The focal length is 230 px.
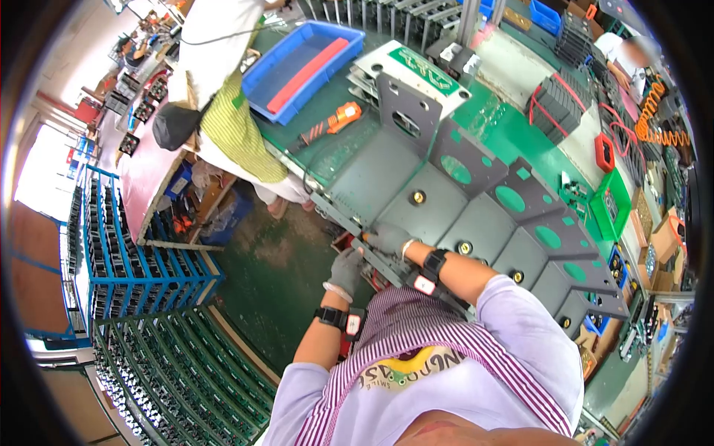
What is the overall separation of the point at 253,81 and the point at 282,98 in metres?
0.260

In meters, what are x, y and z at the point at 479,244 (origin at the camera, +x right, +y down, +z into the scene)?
(0.315, 0.063, 0.516)

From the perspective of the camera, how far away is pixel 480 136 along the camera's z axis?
21.69 inches

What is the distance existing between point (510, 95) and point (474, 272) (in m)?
0.638

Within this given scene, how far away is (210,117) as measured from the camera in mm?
492

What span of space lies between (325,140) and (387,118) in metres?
0.182

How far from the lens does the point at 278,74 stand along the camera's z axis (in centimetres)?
73.1

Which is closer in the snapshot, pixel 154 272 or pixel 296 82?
pixel 296 82

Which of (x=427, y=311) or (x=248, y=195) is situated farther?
(x=248, y=195)

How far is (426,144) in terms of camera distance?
0.519m

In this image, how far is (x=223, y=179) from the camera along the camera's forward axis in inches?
44.51

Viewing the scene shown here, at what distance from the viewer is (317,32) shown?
0.679 meters

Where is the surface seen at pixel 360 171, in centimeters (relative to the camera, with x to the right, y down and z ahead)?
(1.3, -12.7, 59.4)

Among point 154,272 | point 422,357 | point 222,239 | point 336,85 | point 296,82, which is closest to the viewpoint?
point 422,357

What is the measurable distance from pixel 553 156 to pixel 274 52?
1050mm

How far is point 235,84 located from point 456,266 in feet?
2.360

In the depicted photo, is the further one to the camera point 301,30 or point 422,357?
point 301,30

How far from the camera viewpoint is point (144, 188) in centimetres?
77.3

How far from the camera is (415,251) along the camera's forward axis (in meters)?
0.426

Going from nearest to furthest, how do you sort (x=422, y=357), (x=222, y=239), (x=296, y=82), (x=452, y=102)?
(x=422, y=357), (x=452, y=102), (x=296, y=82), (x=222, y=239)

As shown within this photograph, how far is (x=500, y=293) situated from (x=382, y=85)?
1.481 feet

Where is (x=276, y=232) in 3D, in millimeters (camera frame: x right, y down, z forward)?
(-517, 83, 1442)

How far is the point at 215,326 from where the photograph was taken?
1.176 meters
